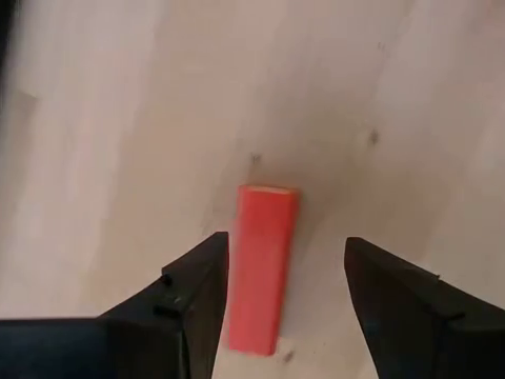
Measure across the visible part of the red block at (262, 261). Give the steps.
True span ≈ 6.4 cm
Edge pixels: (255, 353), (269, 187)
Span in the image = √((269 - 255)² + (353 - 187)²) = 167 px
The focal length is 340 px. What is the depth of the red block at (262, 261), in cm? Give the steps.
Depth = focal length × true span / span in the image = 340 × 6.4 / 167 = 13.0 cm
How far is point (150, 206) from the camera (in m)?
0.16
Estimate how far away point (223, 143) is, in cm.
15.2
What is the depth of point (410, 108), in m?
0.14
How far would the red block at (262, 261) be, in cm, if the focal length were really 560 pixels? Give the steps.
Depth = focal length × true span / span in the image = 560 × 6.4 / 167 = 21.5 cm
